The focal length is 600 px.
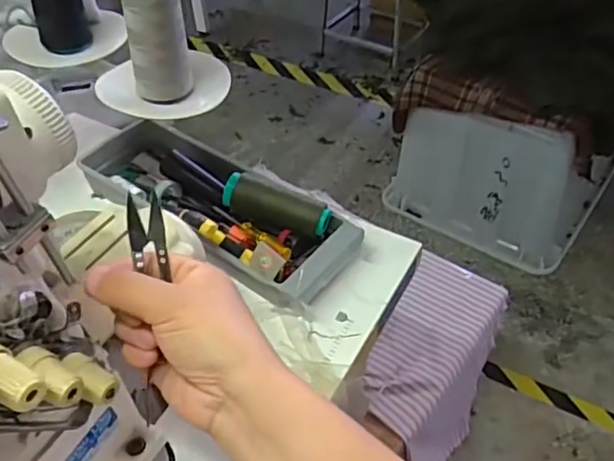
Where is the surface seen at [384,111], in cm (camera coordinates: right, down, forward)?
(26.2, -39.9, 201.0)

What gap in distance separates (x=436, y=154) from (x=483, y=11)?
37.8 centimetres

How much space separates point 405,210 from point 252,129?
2.027ft

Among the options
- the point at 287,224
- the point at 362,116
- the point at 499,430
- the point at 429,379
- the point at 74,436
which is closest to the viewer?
the point at 74,436

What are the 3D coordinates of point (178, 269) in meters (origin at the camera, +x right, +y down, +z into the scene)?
(-0.077, 0.024, 0.362)

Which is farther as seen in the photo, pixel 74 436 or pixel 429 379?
pixel 429 379

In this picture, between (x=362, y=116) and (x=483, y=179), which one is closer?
(x=483, y=179)

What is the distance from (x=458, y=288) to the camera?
1.048 meters

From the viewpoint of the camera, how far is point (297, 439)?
0.316m

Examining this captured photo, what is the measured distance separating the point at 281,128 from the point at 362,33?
0.665m

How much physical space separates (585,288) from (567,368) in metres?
0.263

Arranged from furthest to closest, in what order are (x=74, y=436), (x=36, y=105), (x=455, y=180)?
(x=455, y=180), (x=74, y=436), (x=36, y=105)

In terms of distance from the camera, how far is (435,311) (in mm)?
1014

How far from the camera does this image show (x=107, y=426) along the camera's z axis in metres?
0.454

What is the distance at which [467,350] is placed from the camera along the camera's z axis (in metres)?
0.956

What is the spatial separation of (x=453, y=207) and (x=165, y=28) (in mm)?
1205

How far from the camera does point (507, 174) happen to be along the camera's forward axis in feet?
4.715

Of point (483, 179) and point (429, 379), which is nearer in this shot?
point (429, 379)

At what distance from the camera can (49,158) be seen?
0.334m

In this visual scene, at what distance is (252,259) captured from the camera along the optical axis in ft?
1.965

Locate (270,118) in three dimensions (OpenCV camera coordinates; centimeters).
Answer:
(-12.4, -37.8, 203.3)

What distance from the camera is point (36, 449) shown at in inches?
15.58

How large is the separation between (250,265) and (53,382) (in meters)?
0.306
